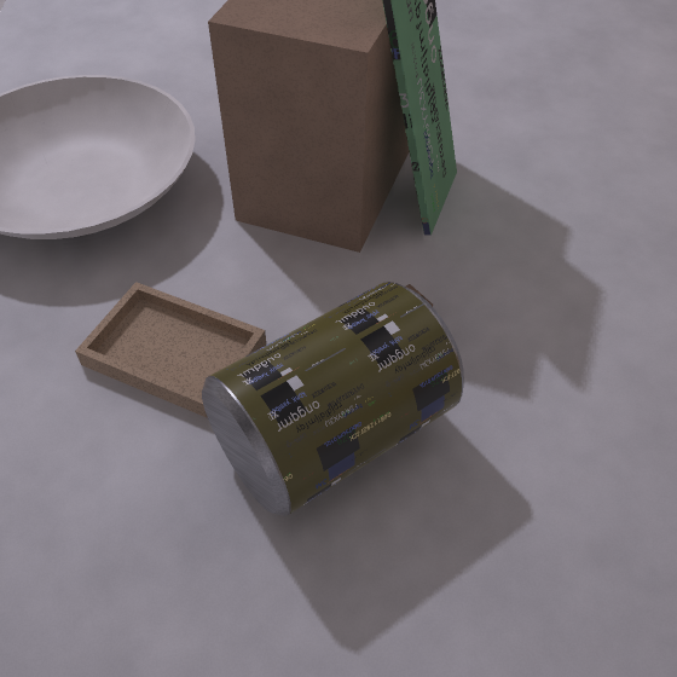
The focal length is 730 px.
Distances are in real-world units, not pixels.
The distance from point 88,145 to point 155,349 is 206 millimeters.
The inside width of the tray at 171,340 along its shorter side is 49 millimeters.
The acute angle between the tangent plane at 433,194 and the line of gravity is 14°.
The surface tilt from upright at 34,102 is 40°.
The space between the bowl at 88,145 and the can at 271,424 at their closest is 146 millimeters.
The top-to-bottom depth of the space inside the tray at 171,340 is 9 millimeters.
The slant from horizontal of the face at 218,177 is 0°.
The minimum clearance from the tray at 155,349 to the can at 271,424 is 13 millimeters.
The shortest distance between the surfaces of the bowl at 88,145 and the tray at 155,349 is 41 millimeters.
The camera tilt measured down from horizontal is 51°.
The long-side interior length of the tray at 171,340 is 79 millimeters.
